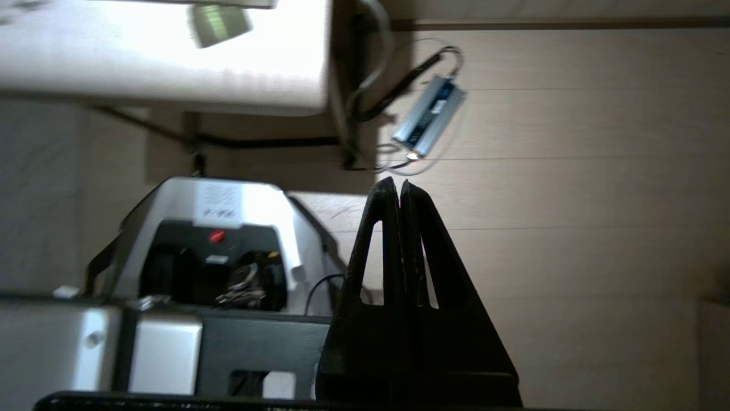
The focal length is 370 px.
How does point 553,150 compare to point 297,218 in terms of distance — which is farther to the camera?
point 553,150

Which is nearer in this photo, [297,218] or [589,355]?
[297,218]

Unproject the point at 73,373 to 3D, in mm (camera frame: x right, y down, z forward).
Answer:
(-247, 138, 309)

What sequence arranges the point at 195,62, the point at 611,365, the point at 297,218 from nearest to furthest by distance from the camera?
the point at 195,62 < the point at 297,218 < the point at 611,365

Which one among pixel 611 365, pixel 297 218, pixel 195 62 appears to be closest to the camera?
pixel 195 62

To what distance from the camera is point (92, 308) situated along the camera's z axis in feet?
1.07

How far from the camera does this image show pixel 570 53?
3.658 feet

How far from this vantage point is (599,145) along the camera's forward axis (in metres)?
1.09

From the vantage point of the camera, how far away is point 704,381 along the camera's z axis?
3.459 ft

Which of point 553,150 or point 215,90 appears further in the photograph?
point 553,150

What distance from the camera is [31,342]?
30.2 centimetres

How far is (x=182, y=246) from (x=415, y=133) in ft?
2.23

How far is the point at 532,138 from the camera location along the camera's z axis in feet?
3.63

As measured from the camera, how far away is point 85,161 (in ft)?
3.86

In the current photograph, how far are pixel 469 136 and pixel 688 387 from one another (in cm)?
95.7

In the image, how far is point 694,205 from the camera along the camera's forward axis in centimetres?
105.5

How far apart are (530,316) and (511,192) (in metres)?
0.36

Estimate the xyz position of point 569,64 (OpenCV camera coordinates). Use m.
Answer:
(0.620, -0.440, 1.113)

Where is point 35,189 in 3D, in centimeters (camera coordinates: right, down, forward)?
(-106.1, -6.3, 117.7)

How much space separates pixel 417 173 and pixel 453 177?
0.11 meters

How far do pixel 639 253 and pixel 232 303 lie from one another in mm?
1111

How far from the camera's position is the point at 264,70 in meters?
0.41

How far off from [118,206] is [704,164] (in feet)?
5.78
